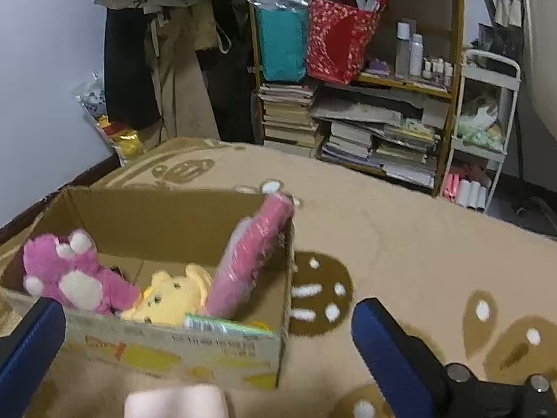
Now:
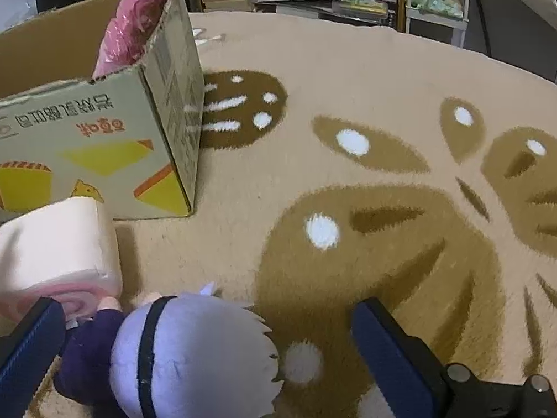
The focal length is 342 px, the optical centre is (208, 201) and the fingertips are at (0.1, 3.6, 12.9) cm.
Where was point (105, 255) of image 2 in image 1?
out of view
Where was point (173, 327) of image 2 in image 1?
out of view
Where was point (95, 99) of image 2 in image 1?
[244, 344]
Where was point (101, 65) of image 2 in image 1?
[225, 278]
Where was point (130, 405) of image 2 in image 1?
out of view
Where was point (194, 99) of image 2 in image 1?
[287, 298]
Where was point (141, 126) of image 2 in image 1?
[267, 357]
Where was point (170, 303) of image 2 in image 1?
out of view
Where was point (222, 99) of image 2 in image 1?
[301, 284]
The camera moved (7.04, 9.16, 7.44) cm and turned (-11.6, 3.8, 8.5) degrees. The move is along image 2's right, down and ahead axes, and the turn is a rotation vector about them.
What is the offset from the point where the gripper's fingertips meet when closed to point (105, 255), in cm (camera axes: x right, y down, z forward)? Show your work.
Same point in image 1: out of view, so can't triangulate
Depth by eye ≈ 16.3 cm
Right of the camera ≈ -5.2 cm
Down from the camera ≈ 2.6 cm
Offset = (right, down, depth) − fingertips = (-5.2, 2.6, 16.3) − (0.1, 3.6, 12.9) = (-5.3, -1.0, 3.4) cm
Between the fingers? no
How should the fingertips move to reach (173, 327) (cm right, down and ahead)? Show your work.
Same point in image 1: out of view, so can't triangulate
Depth by eye ≈ 12.7 cm
Right of the camera ≈ -1.4 cm
Down from the camera ≈ 4.9 cm
Offset = (right, down, depth) − fingertips = (-1.4, 4.9, 12.7) − (0.1, 3.6, 12.9) = (-1.5, 1.3, -0.2) cm
Between the fingers? maybe
